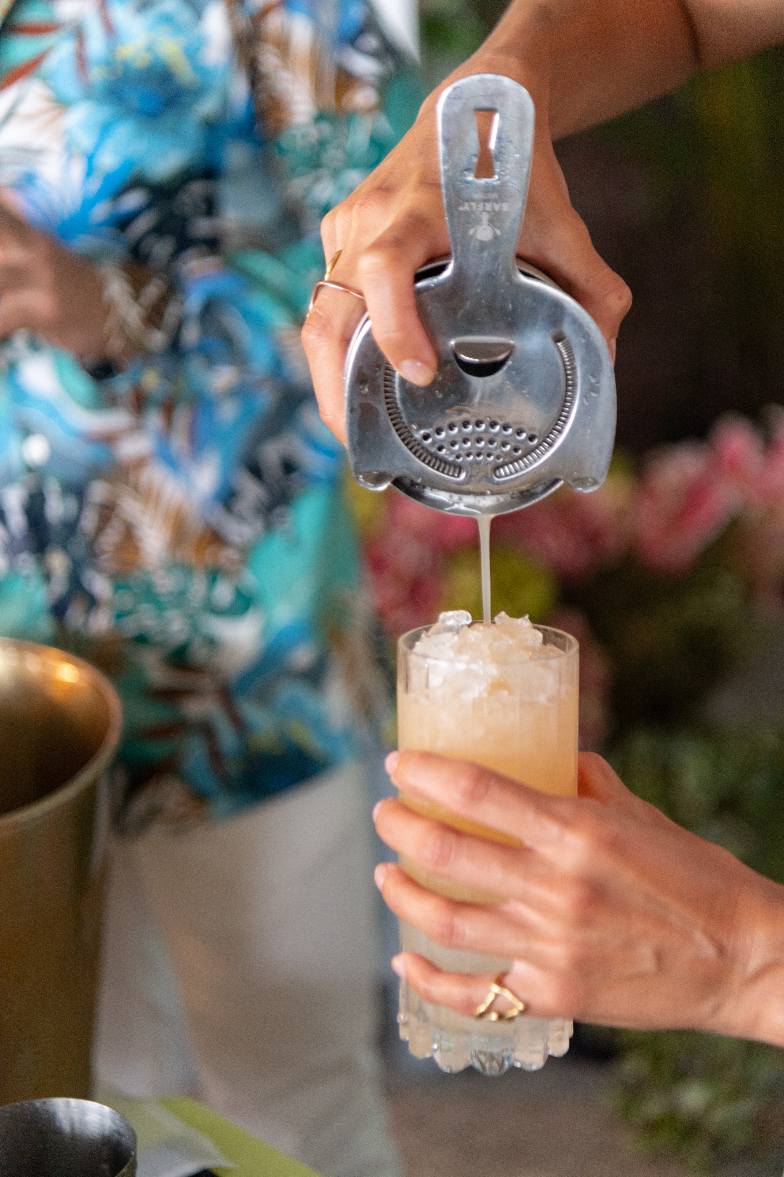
Operator: What is the distance between the camera and the tall highball glass?
Robot: 57.5 centimetres
Operator: which of the surface at (136, 37) and the metal cocktail strainer near (487, 343) does the camera see from farther away
Robot: The surface at (136, 37)
Operator: For the strainer handle and the fluted glass base, which is farther from the camera?
Robot: The fluted glass base
